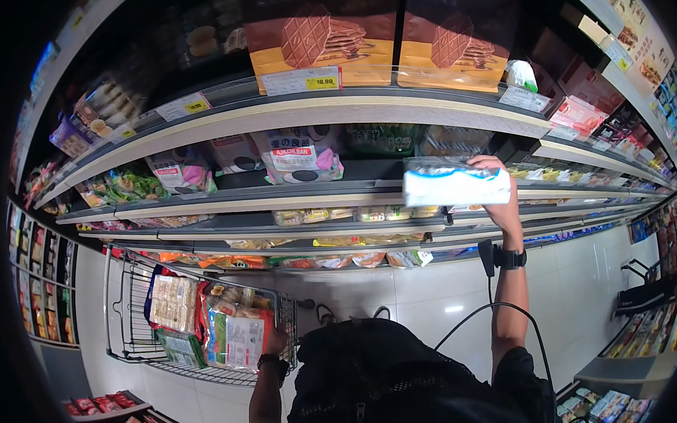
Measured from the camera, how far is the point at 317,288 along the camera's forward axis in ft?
4.761

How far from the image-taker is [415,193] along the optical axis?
29.9 cm

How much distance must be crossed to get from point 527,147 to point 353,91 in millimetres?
352

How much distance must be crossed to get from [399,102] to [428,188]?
0.120 metres

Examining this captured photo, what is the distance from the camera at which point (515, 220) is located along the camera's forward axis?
0.303m

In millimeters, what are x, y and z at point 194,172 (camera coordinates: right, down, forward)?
(-336, -90, 455)

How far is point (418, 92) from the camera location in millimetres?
252

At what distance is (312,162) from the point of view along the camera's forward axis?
424 mm

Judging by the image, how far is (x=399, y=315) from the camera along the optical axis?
4.408ft

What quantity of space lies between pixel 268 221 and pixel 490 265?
65.7cm

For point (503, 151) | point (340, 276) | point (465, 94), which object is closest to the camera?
point (465, 94)

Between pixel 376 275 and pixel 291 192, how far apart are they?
110.2 centimetres

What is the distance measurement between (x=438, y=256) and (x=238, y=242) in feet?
3.480

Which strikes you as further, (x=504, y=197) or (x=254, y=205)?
(x=254, y=205)

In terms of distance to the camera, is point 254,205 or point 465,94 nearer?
point 465,94

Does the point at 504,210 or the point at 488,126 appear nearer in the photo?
the point at 488,126

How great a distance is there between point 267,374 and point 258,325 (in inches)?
11.78

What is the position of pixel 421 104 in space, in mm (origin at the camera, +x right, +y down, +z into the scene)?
(98, -131, 245)

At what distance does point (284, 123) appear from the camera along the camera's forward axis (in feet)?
0.896

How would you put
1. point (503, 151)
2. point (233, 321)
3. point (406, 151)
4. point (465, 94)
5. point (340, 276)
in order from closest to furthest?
point (465, 94) → point (503, 151) → point (406, 151) → point (233, 321) → point (340, 276)

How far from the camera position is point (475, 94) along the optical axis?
0.250 m

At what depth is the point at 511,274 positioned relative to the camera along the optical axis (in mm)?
310

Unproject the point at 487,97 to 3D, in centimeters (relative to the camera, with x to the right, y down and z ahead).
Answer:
(20.7, -16.4, 24.9)
